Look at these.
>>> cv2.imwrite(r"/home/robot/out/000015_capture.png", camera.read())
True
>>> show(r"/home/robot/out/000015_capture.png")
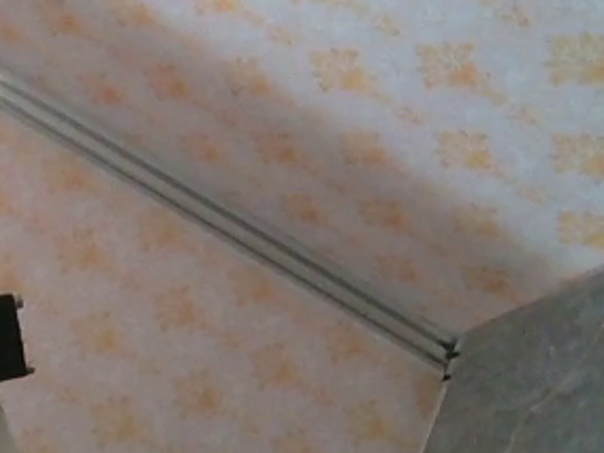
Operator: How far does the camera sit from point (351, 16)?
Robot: 65.6 cm
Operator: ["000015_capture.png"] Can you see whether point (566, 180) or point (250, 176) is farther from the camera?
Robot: Point (250, 176)
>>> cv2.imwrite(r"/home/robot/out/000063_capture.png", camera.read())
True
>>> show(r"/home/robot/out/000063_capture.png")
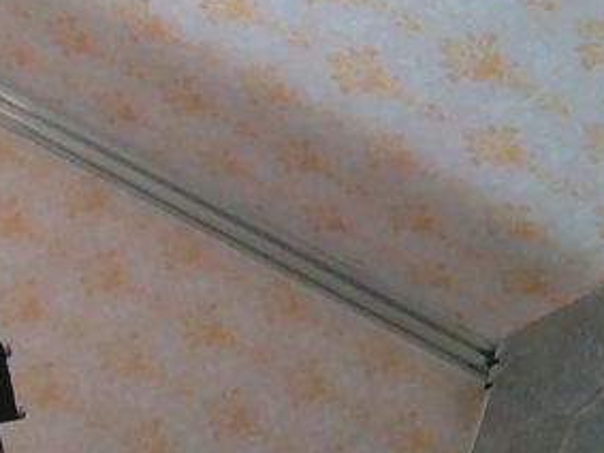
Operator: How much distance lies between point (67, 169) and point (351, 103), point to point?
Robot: 34.7 cm
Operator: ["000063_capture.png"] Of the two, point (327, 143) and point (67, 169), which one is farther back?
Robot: Point (67, 169)
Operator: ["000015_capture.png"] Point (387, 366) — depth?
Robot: 97.9 cm
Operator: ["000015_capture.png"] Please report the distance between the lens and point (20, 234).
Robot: 86.4 cm
